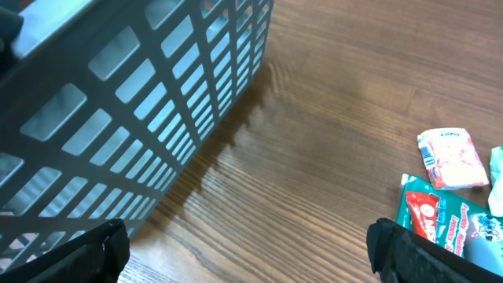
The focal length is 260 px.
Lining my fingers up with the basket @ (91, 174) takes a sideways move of 9.8cm left.
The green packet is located 32.2cm from the end effector's fingertips.
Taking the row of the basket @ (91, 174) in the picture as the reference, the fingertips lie below it.
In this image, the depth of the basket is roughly 15.5cm.
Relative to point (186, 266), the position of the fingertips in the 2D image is higher.
